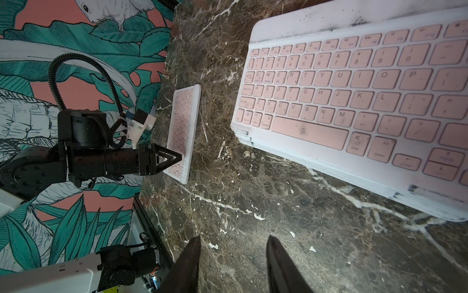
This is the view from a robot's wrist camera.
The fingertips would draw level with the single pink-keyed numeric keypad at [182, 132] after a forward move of 36.4 cm.
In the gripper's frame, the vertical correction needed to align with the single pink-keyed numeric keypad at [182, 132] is 7.4 cm down.
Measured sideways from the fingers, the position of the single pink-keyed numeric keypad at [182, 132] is 14.1 cm left.
